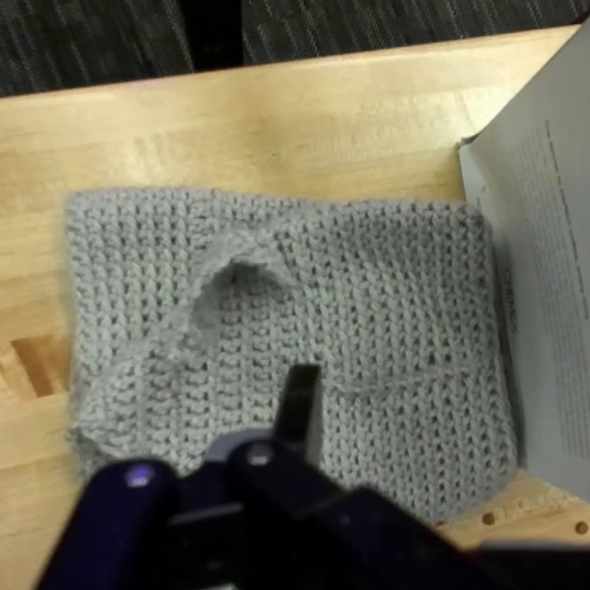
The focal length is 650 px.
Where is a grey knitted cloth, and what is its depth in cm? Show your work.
Position in the image: (346, 336)
Edge pixels: (73, 343), (503, 365)
Apparent size = sqrt((503 - 73)^2 + (365 - 343)^2) = 431 px
Real size ≈ 18.2 cm
Distance = focal length * real size / apparent size = 650 * 18.2 / 431 = 27.4 cm
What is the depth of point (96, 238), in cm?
26.9
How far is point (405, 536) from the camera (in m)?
0.087
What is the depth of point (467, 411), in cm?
28.1
